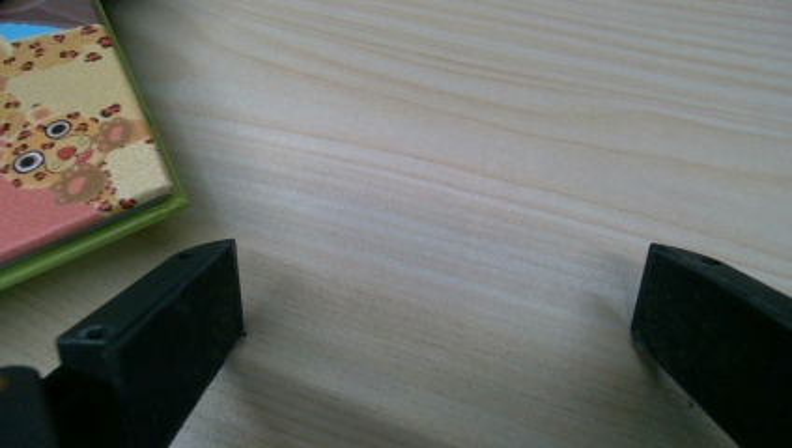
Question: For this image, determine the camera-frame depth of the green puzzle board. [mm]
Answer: 77 millimeters

